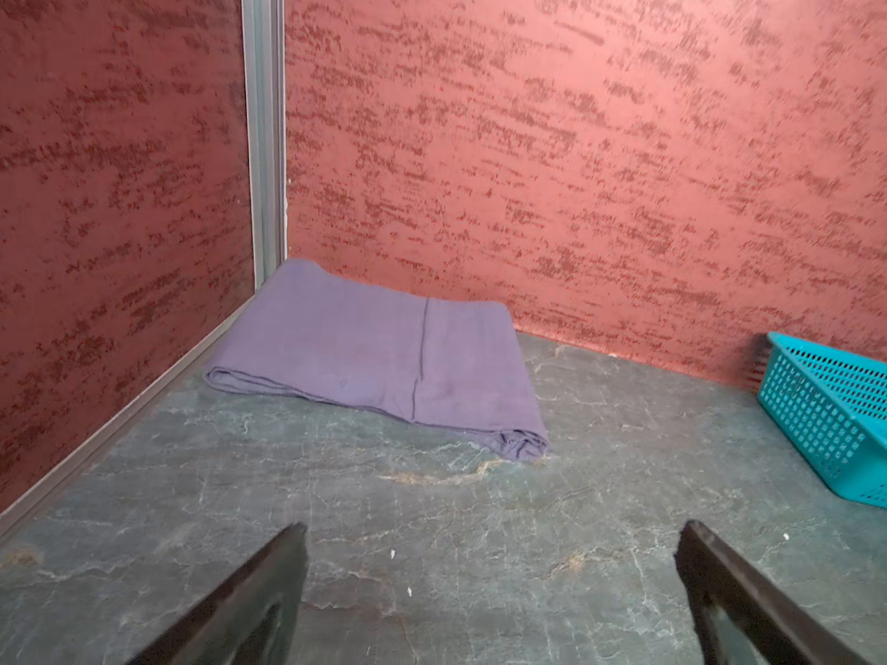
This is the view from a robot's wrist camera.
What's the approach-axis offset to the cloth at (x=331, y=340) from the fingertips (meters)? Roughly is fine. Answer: 0.31
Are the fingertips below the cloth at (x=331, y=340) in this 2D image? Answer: yes
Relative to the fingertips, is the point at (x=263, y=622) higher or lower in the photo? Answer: lower
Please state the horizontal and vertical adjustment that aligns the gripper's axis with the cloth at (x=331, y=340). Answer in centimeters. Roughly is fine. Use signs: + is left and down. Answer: 18, 12
